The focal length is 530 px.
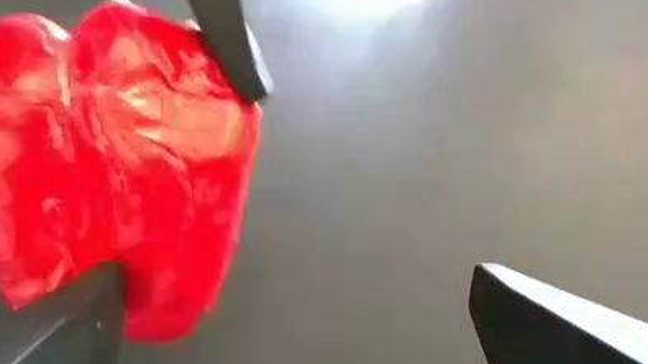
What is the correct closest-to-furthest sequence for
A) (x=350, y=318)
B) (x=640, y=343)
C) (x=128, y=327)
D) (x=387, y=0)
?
(x=640, y=343) → (x=128, y=327) → (x=350, y=318) → (x=387, y=0)

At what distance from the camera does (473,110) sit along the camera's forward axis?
249 millimetres

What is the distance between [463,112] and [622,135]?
0.080 metres

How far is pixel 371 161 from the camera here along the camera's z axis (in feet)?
0.726

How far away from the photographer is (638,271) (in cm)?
22.9

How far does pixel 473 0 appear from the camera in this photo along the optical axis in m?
0.286

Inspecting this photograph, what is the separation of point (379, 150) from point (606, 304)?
0.106 meters

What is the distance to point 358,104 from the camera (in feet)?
0.769

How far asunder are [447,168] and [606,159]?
8.0 centimetres

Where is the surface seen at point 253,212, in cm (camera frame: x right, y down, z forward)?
(-2.7, 1.1, 19.7)

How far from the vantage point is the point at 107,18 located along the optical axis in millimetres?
90

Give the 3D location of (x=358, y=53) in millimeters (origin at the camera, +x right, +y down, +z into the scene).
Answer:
(15, -58, 249)

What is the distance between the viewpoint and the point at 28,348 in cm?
6.5

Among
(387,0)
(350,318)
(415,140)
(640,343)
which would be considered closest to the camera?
(640,343)

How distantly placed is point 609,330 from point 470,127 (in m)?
0.171

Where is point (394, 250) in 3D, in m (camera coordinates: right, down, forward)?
(0.026, 0.026, 0.204)

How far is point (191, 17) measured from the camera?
0.235 metres

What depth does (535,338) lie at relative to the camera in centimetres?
9.0

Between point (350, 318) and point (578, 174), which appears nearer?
point (350, 318)

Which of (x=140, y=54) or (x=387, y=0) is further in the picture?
(x=387, y=0)

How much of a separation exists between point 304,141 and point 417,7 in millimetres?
104

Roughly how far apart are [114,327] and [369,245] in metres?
0.123
